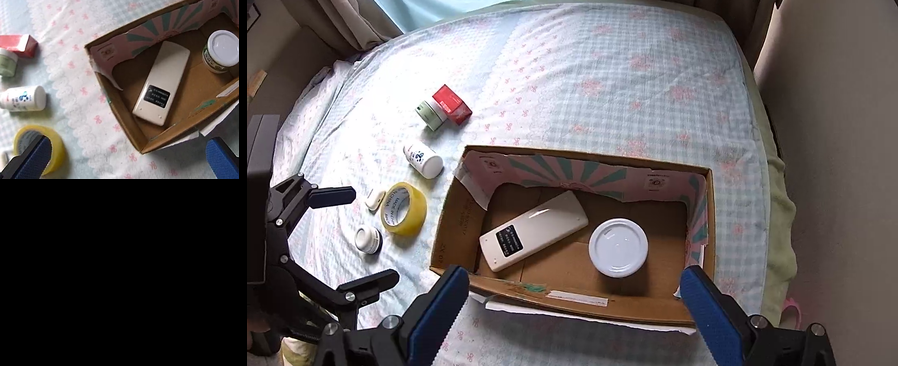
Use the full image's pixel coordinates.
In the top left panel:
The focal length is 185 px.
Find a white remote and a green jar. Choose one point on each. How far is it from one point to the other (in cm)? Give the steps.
White remote: pixel (161, 86), depth: about 31.4 cm
Green jar: pixel (3, 61), depth: about 31.4 cm
Gap in the image plane: about 32.0 cm
Depth gap = 31.4 - 31.4 = 0.0 cm
Distance = sqrt(gap in the image plane^2 + depth gap^2) = sqrt(32.0^2 + 0.0^2) = 32.0 cm
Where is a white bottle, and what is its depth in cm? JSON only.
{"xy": [22, 98], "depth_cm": 30.0}
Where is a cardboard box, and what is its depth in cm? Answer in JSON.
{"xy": [123, 125], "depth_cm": 22.6}
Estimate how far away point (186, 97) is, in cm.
32.4
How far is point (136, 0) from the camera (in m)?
0.382
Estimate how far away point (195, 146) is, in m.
0.298
